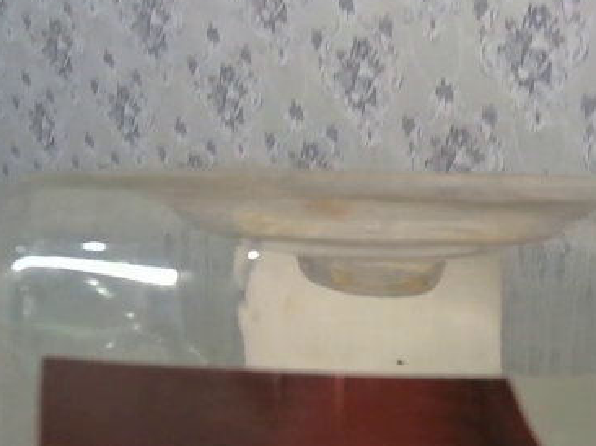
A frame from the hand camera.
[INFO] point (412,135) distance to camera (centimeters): 42.5
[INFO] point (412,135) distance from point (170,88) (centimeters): 21.4
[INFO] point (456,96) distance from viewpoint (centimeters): 40.0
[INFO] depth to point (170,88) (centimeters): 53.0
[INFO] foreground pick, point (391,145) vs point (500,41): point (500,41)
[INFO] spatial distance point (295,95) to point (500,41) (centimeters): 15.4
